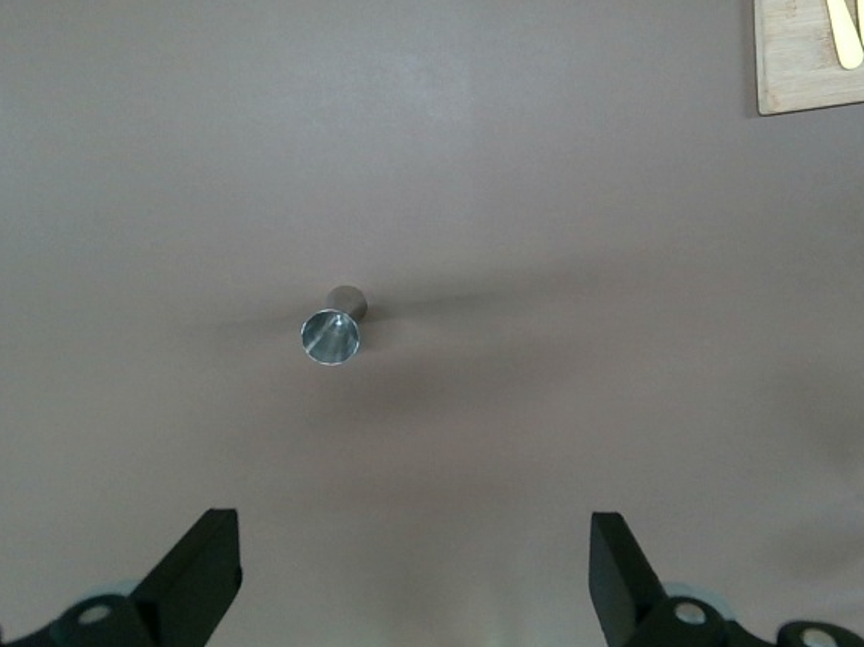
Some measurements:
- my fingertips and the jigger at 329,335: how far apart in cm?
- Around 34.7cm.
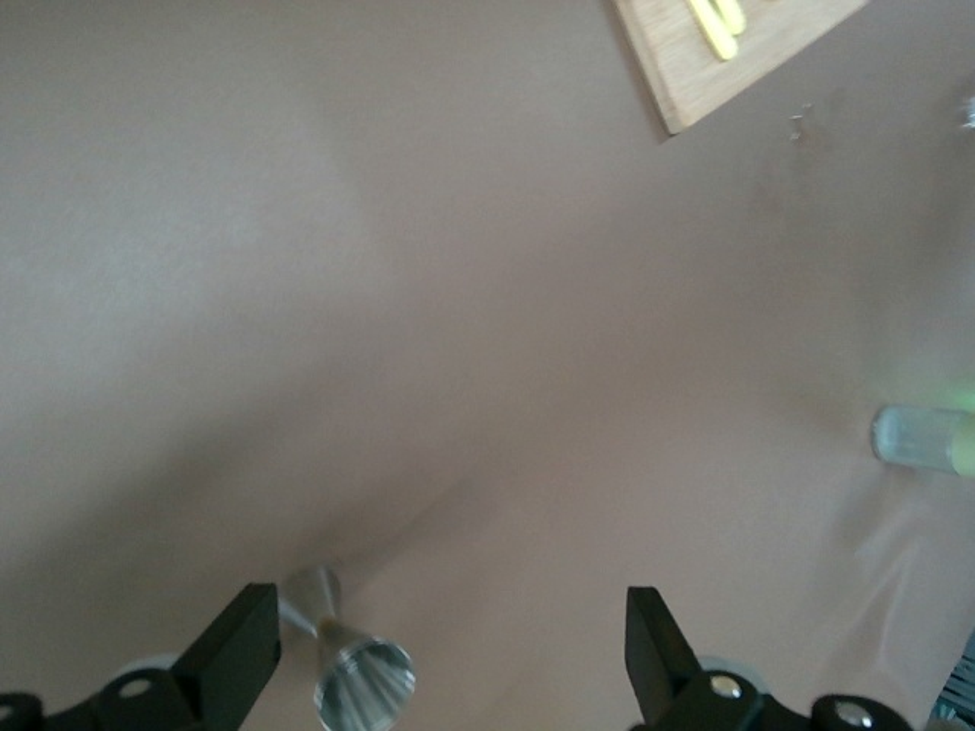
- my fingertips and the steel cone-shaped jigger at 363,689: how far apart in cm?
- Around 16.8cm.
